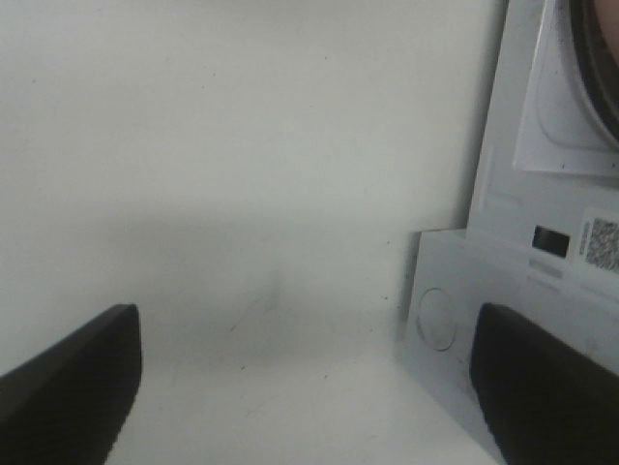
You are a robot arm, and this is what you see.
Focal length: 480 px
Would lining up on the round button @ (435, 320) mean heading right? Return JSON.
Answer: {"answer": true}
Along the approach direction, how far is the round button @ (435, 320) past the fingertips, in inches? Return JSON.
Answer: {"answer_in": 5.8}
